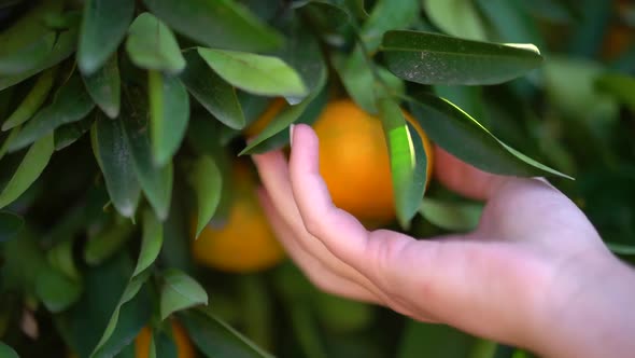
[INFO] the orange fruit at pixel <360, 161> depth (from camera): 532 mm.
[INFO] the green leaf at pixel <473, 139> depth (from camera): 493 mm.
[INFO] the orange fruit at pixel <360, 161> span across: 68 mm.
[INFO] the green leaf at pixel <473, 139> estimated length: 86 mm.
